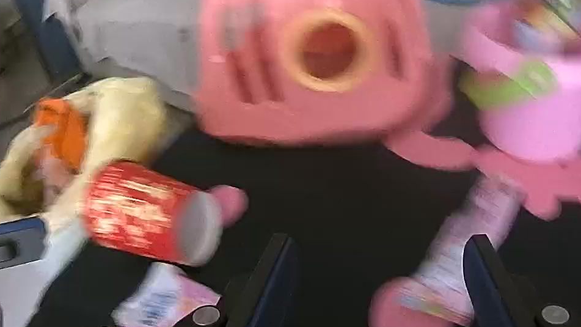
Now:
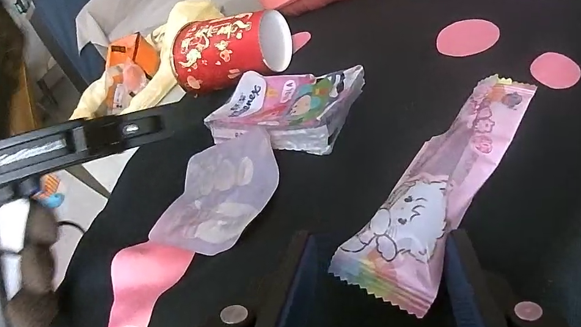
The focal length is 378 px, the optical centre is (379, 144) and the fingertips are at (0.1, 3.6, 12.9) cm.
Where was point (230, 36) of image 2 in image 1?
[143, 223]
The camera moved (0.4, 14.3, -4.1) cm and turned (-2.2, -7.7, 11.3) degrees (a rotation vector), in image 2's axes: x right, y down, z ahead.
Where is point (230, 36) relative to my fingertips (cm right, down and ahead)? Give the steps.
In image 1: (143, 223)
Lens distortion: too large to triangulate
Estimated depth ~ 25.4 cm
Right of the camera ~ -11.0 cm
Down from the camera ~ -7.9 cm
From the fingertips = (right, down, depth) - fingertips = (-11.0, -7.9, 25.4) - (0.1, 3.6, 12.9) = (-11.1, -11.5, 12.5) cm
Between the fingers? no
